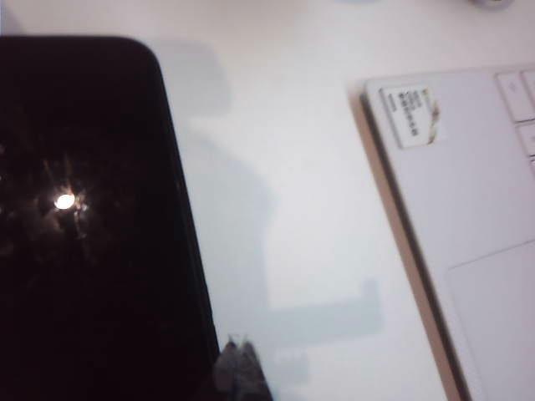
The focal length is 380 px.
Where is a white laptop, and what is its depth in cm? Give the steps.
Location: (468, 217)
Edge pixels: (442, 73), (442, 380)
Apparent size = 380 - 73 = 307 px
True size: about 14.5 cm
Distance = focal length * true size / apparent size = 380 * 14.5 / 307 = 17.9 cm
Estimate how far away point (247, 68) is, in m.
0.167
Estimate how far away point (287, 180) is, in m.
0.159
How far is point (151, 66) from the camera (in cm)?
14.3
